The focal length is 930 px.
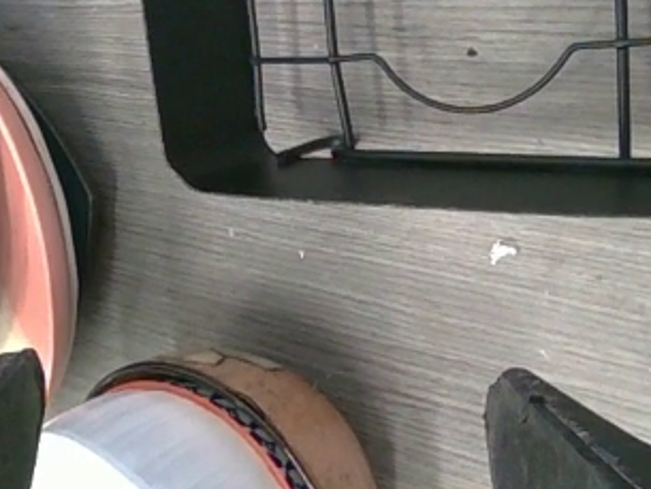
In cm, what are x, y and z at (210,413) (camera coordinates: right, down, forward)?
(-3.9, 5.7, 30.7)

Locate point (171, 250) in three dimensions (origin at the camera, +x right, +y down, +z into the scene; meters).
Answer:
(-0.067, 0.003, 0.395)

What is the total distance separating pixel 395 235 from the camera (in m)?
0.331

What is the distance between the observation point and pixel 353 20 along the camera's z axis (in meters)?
0.319

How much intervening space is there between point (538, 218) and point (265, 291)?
0.120m

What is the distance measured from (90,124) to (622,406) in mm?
248

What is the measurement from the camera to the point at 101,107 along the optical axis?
0.398 m

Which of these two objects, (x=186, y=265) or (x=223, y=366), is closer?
(x=223, y=366)

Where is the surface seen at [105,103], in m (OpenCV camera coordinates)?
(-0.095, -0.061, 0.396)

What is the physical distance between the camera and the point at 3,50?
1.397 ft

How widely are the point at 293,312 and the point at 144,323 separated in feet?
0.283

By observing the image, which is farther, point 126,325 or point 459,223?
point 126,325

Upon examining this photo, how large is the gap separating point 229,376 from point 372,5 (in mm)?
134

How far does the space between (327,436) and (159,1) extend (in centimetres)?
15.2

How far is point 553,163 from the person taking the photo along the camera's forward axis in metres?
0.268

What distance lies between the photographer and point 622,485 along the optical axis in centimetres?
9.3

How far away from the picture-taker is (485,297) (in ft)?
1.040

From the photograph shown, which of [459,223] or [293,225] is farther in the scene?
[293,225]

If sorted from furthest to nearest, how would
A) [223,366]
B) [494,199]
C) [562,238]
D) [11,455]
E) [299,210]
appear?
[299,210] → [223,366] → [562,238] → [494,199] → [11,455]

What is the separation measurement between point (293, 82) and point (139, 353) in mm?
157

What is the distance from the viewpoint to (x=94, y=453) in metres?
0.280

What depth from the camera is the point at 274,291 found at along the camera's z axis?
369mm

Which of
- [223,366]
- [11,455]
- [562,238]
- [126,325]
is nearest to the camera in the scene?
[11,455]
